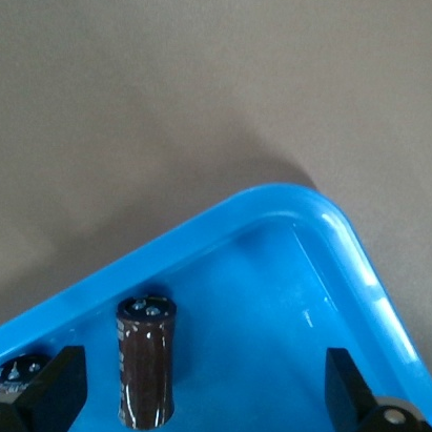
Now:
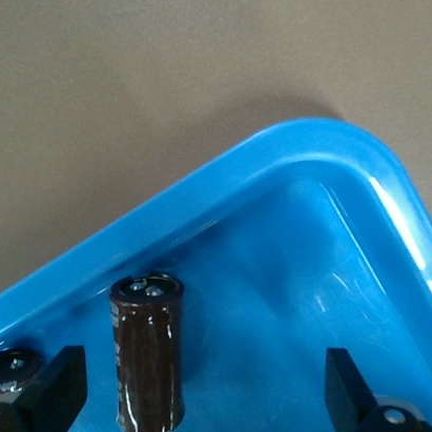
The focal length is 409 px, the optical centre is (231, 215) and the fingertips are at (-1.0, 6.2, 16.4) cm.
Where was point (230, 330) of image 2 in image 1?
[214, 342]
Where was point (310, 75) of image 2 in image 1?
[284, 140]
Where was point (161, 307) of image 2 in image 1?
[158, 325]
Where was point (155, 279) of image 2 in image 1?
[153, 299]
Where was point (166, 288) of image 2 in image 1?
[162, 308]
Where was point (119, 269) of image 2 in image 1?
[124, 293]
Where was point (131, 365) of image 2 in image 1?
[133, 370]
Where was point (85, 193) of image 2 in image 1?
[96, 229]
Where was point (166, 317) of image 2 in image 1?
[162, 333]
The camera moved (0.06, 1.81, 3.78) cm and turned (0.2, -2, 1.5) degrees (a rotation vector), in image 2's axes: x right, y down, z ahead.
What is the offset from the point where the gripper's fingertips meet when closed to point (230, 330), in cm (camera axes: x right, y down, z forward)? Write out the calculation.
Match in image 1: (214, 342)
Lens distortion: small
Without the rotation = (214, 342) rotated by (-0.2, 2, -1.5) degrees = (232, 344)
Disparity in y = 344 - 330 = 14 px
Pixels from centre = 344 - 215 = 129 px
Depth = (focal length * move down - pixels from centre * move ahead) / disparity = (409 * 1.81 - 129 * 3.78) / 14 = (740.29 - 487.62) / 14 = 252.67 / 14 = 18.0 cm
Right of the camera = (x - centre x) * depth / focal length = (230 - 231) * 18.0 / 409 = 0.0 cm
Down from the camera = (y - centre y) * depth / focal length = (330 - 215) * 18.0 / 409 = 5.1 cm
From the fingertips = (right, down, depth) - fingertips = (0.0, 5.1, 18.0) - (-1.0, 6.2, 16.4) = (1.0, -1.1, 1.6) cm
Between the fingers? no
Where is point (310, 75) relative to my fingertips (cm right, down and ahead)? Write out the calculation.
Match in image 1: (284, 140)
Lens distortion: small
Without the rotation = (284, 140) rotated by (-0.2, 2, -1.5) degrees = (297, 140)
Disparity in y = 140 - 75 = 65 px
Pixels from centre = 140 - 215 = -75 px
Depth = (focal length * move down - pixels from centre * move ahead) / disparity = (409 * 1.81 - (-75) * 3.78) / 65 = (740.29 - (-283.5)) / 65 = 1023.79 / 65 = 15.8 cm
Right of the camera = (x - centre x) * depth / focal length = (310 - 231) * 15.8 / 409 = 3.1 cm
Down from the camera = (y - centre y) * depth / focal length = (75 - 215) * 15.8 / 409 = -5.4 cm
From the fingertips = (right, down, depth) - fingertips = (3.1, -5.4, 15.8) - (-1.0, 6.2, 16.4) = (4.1, -11.6, -0.6) cm
Between the fingers? no
